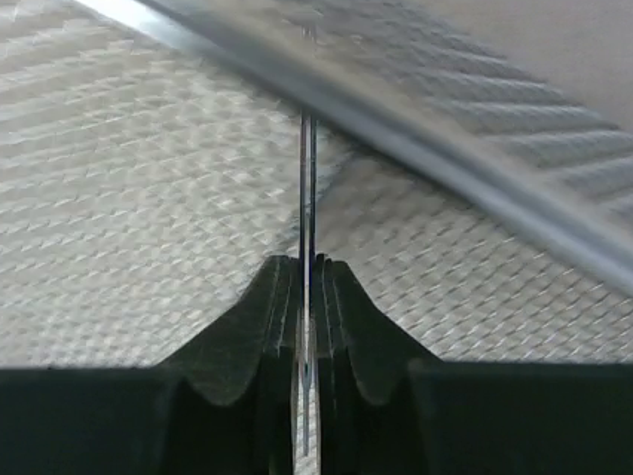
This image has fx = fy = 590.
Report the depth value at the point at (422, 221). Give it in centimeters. About 15.7 cm
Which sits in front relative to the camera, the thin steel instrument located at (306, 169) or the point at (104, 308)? The thin steel instrument located at (306, 169)
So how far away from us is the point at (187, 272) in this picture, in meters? About 0.180 m
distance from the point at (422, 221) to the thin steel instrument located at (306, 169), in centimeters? About 3.4 cm
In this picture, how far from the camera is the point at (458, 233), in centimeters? About 15.8 cm
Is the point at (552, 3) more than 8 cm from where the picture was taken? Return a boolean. True
